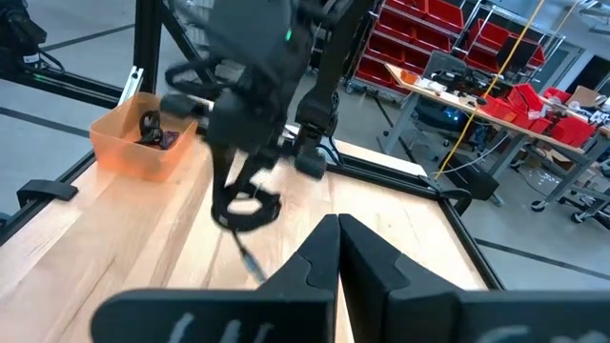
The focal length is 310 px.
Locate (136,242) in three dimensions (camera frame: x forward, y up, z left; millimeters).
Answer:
(400, -91, 221)

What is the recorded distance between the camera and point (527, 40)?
11.156 ft

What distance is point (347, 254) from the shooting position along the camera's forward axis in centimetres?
8.4

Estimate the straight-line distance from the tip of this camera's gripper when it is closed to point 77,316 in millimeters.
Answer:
336

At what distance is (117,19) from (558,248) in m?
5.10

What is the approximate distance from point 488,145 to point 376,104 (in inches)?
58.87

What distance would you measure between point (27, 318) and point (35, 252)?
0.268 ft

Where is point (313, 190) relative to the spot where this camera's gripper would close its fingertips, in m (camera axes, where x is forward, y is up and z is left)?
(0.524, -0.017, -0.003)

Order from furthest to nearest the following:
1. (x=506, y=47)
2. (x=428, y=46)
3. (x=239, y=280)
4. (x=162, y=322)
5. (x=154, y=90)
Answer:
(x=428, y=46) > (x=506, y=47) > (x=154, y=90) > (x=239, y=280) > (x=162, y=322)

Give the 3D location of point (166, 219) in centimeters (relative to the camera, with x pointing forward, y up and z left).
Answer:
(44.7, -6.8, 20.3)

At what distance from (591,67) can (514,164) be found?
225.2 cm

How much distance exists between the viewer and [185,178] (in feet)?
1.75

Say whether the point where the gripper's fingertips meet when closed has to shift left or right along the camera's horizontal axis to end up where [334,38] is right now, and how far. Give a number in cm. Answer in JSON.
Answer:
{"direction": "right", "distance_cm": 3.7}

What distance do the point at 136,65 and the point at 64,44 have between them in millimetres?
2868

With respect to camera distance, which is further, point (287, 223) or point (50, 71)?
point (50, 71)

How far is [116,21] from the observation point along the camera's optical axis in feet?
11.60

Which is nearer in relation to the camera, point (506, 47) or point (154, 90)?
point (154, 90)

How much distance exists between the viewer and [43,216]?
38.5cm

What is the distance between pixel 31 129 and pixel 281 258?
198.7cm

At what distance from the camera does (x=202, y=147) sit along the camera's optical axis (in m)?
0.63

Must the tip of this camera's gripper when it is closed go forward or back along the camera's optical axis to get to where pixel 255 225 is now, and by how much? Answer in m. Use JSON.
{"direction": "forward", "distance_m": 0.213}

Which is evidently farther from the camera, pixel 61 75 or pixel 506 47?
pixel 506 47

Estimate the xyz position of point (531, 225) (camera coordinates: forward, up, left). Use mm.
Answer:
(2771, -475, -2038)

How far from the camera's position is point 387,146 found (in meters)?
2.98

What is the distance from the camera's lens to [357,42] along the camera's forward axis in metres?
4.01

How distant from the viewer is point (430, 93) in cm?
235.9

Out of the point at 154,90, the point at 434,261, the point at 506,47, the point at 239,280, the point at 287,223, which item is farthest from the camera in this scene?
the point at 506,47
